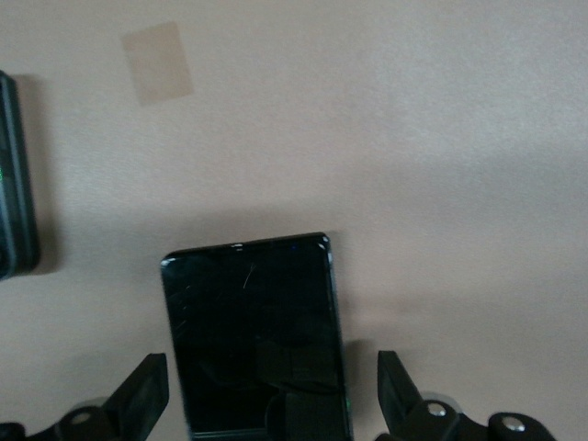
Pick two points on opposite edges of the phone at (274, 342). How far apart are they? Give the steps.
Actual span ≈ 6.9 cm
Endpoints: (175, 355), (340, 335)
Apparent span = √((340 - 175)² + (355 - 335)²) = 166 px
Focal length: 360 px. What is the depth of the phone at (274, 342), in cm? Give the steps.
Depth = focal length × actual span / apparent span = 360 × 6.9 / 166 = 15.0 cm
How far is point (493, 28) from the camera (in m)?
0.14
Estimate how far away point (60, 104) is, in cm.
14.7
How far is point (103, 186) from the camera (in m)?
0.15
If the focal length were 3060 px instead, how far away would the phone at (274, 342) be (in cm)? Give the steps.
Depth = focal length × actual span / apparent span = 3060 × 6.9 / 166 = 127.2 cm
